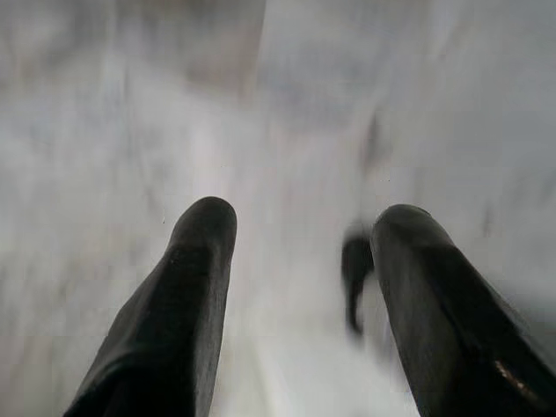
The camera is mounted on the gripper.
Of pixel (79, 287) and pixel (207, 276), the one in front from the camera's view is pixel (207, 276).
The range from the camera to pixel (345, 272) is 0.637 m.
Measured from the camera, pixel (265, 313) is 0.647 m away.
